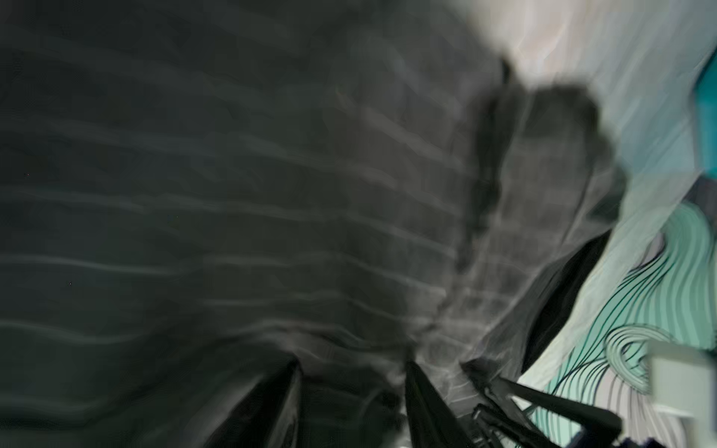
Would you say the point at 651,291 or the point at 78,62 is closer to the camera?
the point at 78,62

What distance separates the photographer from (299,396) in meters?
0.089

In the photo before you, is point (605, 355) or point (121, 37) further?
point (605, 355)

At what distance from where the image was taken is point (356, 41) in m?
0.058

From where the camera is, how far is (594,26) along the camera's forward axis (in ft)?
0.426

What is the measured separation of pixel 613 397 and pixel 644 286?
0.724 feet

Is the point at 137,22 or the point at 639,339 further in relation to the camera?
the point at 639,339

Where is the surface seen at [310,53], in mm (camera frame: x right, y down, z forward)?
(-10, -37, 57)

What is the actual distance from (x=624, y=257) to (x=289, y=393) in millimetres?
556

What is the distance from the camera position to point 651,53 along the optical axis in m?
0.169

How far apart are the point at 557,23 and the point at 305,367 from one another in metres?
0.184

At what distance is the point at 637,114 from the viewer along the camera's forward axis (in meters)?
0.195

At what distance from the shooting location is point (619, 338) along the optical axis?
507 mm

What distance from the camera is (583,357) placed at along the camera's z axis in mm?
537

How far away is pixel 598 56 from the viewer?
0.142m

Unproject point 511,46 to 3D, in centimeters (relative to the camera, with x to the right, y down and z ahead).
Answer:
(6.6, -7.2, 10.5)
